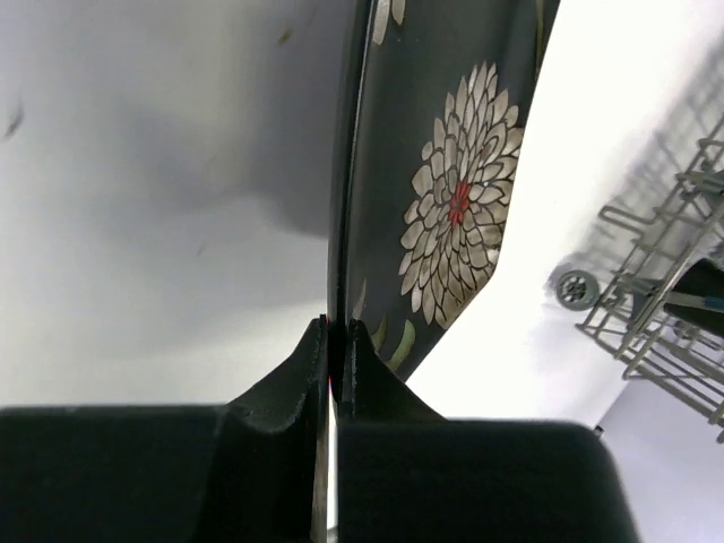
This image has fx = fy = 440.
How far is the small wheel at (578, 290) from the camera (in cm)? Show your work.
True span ≈ 3.4 cm
Endpoints: (556, 290), (598, 290)
Span in pixels = 598 − 556 = 42 px
Depth = focal length × true span ÷ span in pixels = 440 × 3.4 ÷ 42 = 35.6 cm
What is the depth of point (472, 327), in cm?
36.6
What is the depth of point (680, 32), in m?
0.313
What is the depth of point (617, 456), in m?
0.832
